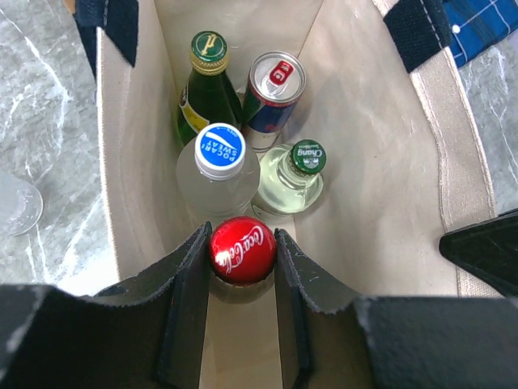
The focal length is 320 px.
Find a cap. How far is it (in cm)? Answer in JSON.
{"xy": [220, 146], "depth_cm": 18.5}
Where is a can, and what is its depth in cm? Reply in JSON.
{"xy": [276, 87], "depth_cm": 28.3}
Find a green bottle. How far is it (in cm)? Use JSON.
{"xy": [209, 100], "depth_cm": 26.7}
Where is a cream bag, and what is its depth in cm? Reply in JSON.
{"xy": [407, 176], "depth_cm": 19.5}
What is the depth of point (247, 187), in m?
0.235
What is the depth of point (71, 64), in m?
0.396
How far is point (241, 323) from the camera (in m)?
0.361
